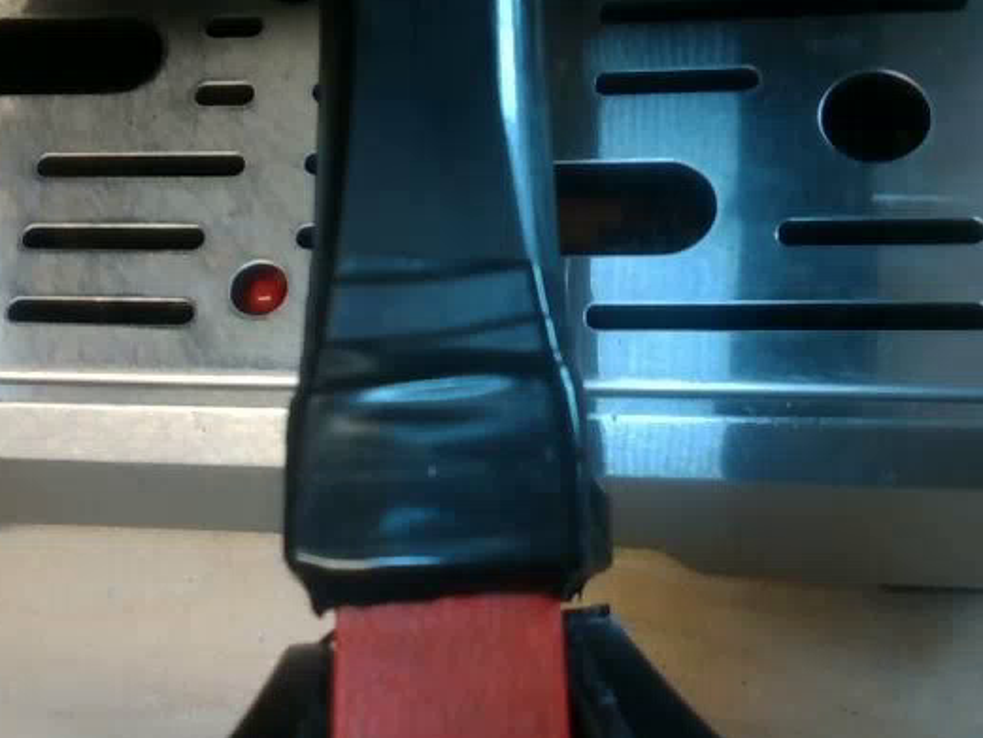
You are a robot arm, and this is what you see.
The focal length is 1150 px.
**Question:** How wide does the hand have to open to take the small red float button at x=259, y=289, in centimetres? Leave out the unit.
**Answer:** 1.1

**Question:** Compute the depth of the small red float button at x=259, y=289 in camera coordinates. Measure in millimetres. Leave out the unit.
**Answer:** 218

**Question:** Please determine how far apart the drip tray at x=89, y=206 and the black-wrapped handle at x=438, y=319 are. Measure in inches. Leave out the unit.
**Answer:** 5.5

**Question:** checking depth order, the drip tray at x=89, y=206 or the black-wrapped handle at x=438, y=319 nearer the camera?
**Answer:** black-wrapped handle

